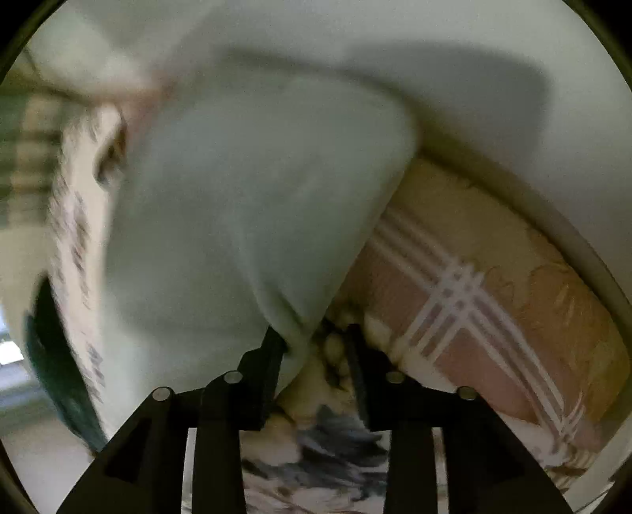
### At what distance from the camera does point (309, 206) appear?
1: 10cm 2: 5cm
1

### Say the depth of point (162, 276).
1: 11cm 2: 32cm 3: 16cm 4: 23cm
1

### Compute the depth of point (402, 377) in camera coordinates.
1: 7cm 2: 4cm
1

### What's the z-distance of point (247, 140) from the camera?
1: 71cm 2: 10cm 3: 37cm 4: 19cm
2

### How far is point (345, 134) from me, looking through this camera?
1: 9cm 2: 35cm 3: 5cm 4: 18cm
1

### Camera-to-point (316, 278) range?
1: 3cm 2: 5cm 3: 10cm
3

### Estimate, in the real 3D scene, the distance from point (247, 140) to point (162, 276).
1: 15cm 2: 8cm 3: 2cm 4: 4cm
2

